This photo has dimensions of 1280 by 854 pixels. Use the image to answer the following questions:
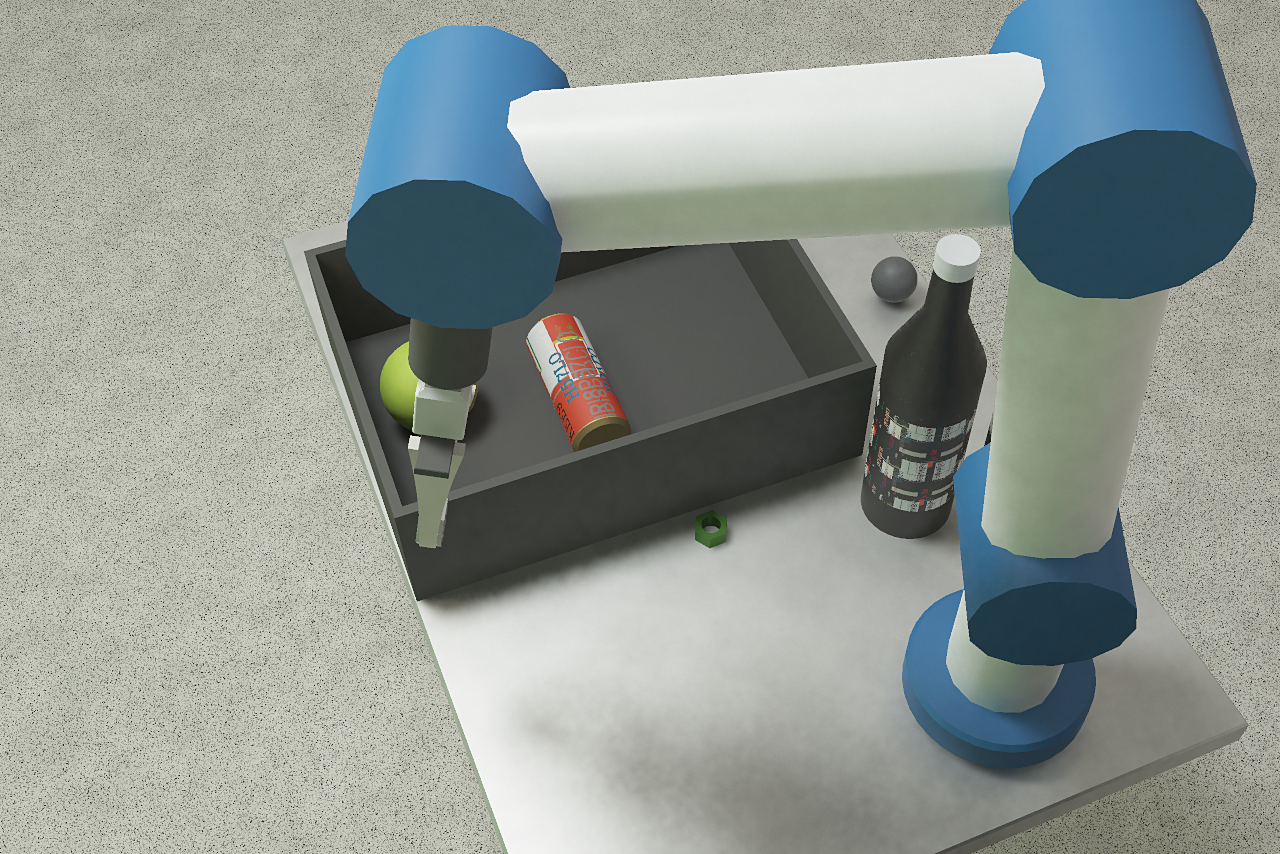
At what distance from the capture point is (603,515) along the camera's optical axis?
1.214 m

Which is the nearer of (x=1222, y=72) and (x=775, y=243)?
(x=1222, y=72)

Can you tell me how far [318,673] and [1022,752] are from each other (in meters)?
1.085

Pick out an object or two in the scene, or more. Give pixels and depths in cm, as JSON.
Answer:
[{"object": "ball", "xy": [894, 279], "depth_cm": 136.6}, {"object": "nut", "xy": [710, 521], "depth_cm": 124.3}]

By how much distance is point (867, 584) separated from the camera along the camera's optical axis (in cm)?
121.0

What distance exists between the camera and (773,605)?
1.200 m

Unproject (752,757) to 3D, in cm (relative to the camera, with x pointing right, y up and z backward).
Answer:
(8.4, -24.8, -111.9)

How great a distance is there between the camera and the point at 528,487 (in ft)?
3.762

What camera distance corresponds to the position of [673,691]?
1.154 m

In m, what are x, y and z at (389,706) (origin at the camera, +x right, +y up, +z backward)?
(-0.317, -0.354, -1.886)

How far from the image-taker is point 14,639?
1.957 m

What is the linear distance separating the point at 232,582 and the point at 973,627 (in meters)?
1.287

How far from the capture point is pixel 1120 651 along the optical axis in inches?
45.97

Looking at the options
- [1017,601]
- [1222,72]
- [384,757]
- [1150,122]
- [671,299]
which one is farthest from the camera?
[384,757]

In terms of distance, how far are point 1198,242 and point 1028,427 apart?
18.4 cm

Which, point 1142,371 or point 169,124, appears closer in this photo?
point 1142,371

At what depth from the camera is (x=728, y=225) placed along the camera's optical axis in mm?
734

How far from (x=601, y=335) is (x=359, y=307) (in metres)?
0.222
